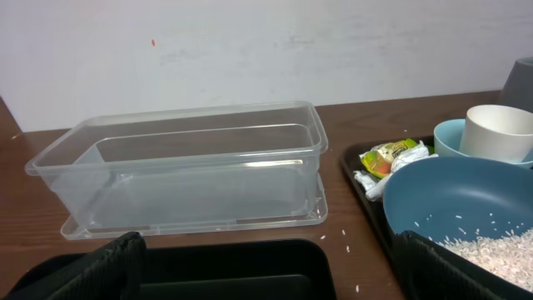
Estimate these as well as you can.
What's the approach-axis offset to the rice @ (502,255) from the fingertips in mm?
115
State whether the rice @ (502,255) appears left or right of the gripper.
right
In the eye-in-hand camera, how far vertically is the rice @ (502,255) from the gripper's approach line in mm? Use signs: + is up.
-129
